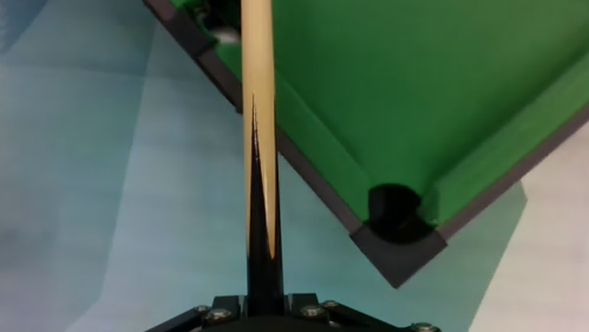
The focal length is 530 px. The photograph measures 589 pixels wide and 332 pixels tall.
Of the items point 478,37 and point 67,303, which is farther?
point 67,303

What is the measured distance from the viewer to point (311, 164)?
289 mm

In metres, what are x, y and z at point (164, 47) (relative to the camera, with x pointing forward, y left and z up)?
(0.350, 0.086, 0.078)

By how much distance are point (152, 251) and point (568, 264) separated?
28.9 centimetres

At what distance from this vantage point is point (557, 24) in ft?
1.023

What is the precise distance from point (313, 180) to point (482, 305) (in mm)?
176

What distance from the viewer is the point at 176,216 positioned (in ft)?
1.180

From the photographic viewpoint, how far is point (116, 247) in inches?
14.11

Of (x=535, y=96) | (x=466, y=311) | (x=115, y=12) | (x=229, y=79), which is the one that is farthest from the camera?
(x=466, y=311)

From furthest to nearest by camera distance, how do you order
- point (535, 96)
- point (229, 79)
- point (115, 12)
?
point (115, 12)
point (535, 96)
point (229, 79)

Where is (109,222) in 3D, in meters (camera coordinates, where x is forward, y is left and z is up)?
(0.357, 0.126, -0.038)

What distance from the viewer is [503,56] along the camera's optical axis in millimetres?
311

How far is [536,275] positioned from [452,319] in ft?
0.216

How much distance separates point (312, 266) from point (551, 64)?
19.3cm

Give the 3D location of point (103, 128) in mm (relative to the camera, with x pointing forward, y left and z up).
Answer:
(351, 128, 25)

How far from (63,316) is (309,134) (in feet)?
0.712

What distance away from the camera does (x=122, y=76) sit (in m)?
0.349

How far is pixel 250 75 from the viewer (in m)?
0.181

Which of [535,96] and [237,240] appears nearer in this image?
[535,96]

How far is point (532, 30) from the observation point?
0.311m

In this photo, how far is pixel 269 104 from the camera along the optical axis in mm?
181

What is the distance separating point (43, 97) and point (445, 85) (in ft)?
0.836

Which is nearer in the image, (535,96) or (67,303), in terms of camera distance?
(535,96)
